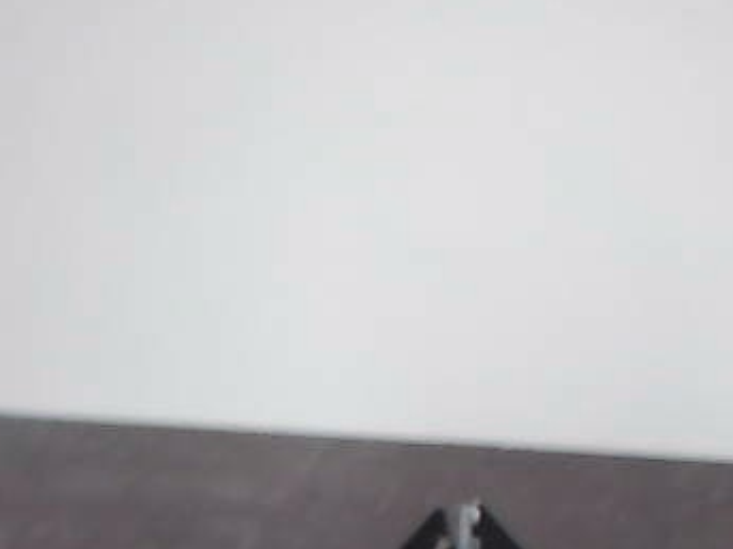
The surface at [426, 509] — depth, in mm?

720

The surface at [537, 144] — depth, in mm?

776

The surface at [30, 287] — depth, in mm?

917

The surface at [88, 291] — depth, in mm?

903

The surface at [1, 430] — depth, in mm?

901

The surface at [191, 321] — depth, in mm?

887

